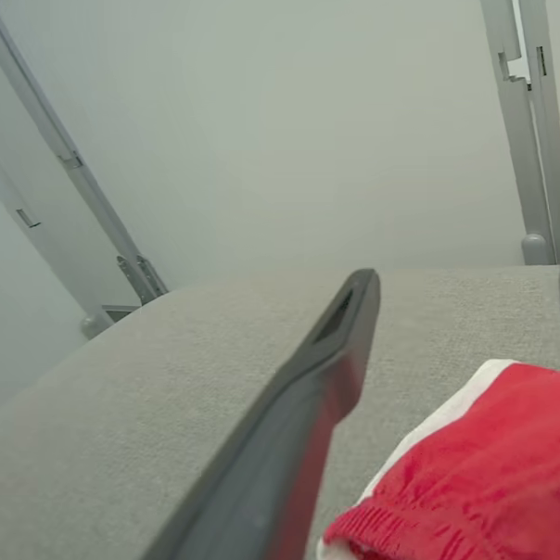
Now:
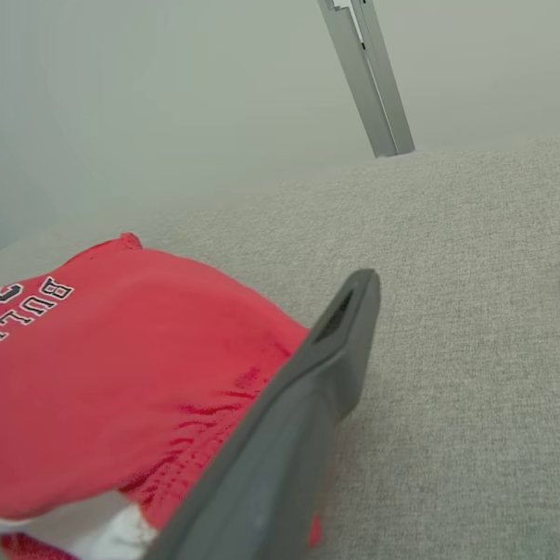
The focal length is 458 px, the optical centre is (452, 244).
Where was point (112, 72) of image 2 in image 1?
[280, 125]
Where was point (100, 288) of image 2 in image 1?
hidden
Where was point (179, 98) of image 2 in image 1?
[337, 155]
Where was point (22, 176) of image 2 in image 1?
[189, 208]
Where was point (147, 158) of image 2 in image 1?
[299, 207]
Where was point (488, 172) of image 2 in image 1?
out of view
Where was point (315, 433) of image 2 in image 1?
on the gripper
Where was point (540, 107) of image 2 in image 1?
out of view
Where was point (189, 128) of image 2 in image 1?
[342, 184]
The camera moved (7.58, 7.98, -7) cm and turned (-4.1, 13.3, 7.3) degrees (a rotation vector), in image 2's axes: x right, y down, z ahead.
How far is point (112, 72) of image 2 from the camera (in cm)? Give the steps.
Match in image 1: (280, 125)
Lens distortion: too large to triangulate
Estimated depth ≈ 72.7 cm
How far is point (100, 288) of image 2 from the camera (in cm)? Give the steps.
Match in image 1: hidden, so can't triangulate
Estimated depth ≈ 24.1 cm
